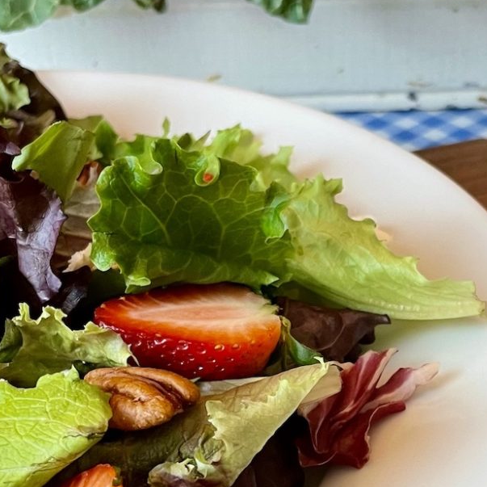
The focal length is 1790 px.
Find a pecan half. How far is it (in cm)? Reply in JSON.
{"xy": [142, 395], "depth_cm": 30.3}
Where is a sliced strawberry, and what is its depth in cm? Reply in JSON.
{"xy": [197, 329], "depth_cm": 32.2}
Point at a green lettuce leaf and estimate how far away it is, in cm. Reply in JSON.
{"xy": [335, 241], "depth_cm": 34.9}
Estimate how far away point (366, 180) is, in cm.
38.9
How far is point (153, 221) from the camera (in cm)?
32.6
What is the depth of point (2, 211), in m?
0.34
